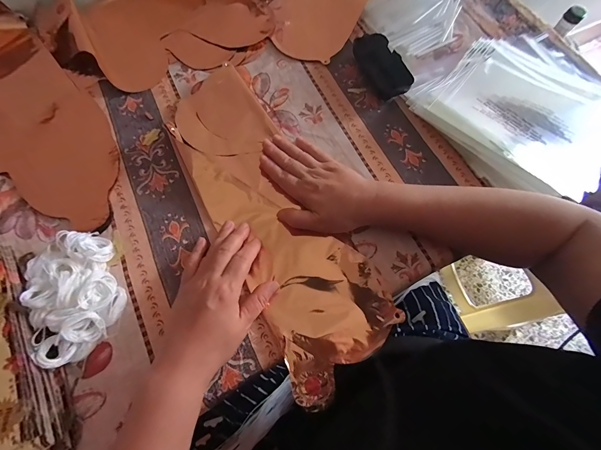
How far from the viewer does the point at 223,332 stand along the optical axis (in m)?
0.259

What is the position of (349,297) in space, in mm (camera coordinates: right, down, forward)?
(52, 78, 307)

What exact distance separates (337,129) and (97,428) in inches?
16.48

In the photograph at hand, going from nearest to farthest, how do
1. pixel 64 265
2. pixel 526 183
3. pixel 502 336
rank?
pixel 64 265
pixel 526 183
pixel 502 336

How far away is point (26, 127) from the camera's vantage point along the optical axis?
1.200ft

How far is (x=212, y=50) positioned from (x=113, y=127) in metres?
0.183

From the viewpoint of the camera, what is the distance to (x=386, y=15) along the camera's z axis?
1.422ft

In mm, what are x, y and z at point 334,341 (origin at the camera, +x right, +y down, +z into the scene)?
(35, 121, 294)

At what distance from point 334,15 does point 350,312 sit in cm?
46.0

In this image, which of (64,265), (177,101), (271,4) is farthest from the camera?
(271,4)

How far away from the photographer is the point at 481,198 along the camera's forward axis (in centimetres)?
29.8

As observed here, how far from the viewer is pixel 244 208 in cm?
34.0

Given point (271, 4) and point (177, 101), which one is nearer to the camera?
point (177, 101)

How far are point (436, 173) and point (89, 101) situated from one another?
47.8cm

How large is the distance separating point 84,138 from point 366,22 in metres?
0.451

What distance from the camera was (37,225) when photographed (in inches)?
12.78

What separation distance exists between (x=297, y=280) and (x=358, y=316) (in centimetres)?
7.6

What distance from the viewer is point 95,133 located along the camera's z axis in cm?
37.5

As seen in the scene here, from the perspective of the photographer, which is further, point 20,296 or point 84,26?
point 84,26

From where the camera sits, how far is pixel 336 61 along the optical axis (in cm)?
43.6

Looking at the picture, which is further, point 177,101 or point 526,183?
point 177,101

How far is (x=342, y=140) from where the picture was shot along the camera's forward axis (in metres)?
0.386

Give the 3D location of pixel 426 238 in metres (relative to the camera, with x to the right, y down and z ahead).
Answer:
(0.148, 0.015, 0.332)
